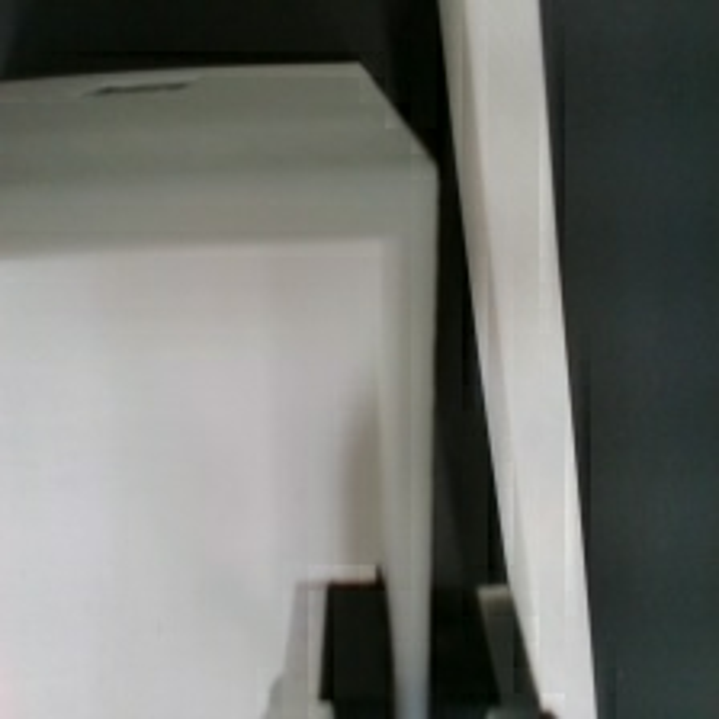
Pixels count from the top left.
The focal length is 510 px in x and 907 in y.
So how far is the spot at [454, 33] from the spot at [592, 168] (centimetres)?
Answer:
They're about 6.4 cm apart.
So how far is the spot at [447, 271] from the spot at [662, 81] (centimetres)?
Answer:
They're about 8.5 cm apart.
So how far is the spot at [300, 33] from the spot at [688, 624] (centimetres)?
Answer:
They're about 22.0 cm apart.
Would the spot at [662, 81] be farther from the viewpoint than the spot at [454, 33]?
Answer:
Yes.
